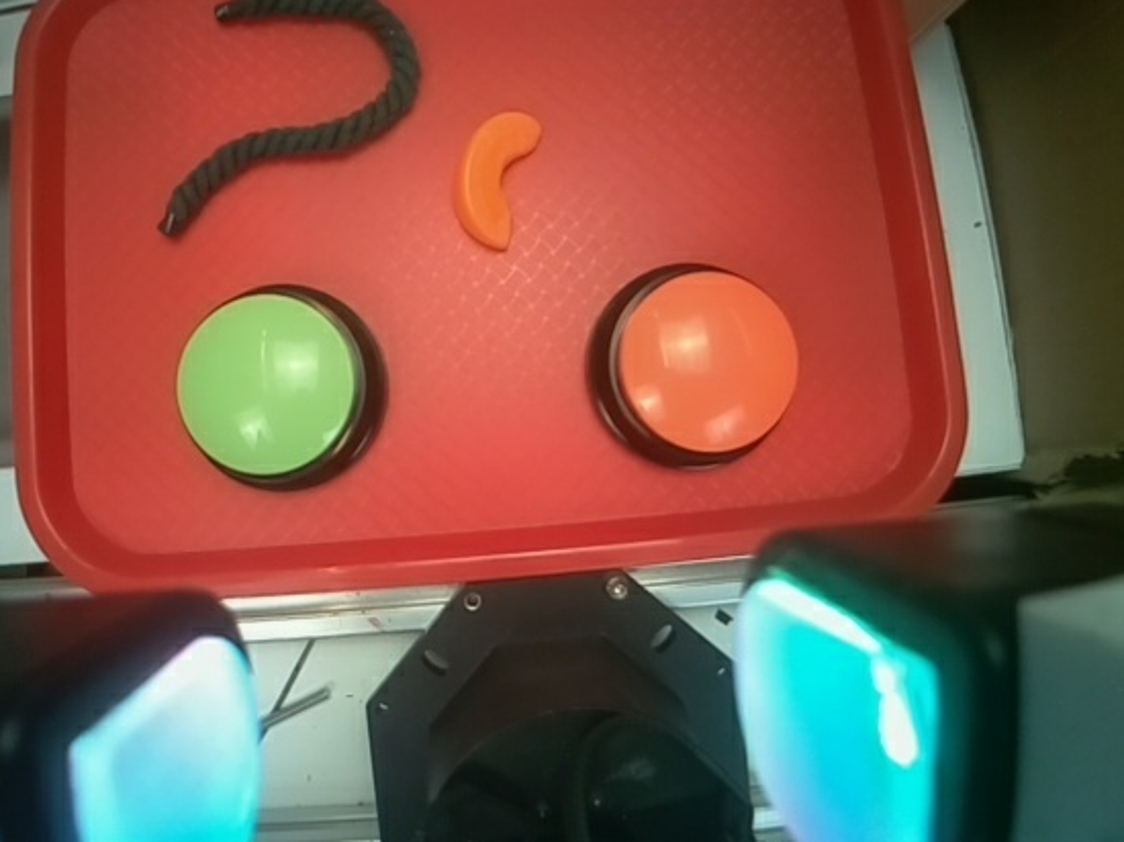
the pale green domed button @ <272, 385> real width = 76 millimetres
farther from camera (the pale green domed button @ <272, 385> vs the red tray) = the red tray
lens-to-orange button @ <704, 358> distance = 253 millimetres
the small orange crescent depth from viewpoint = 280 millimetres
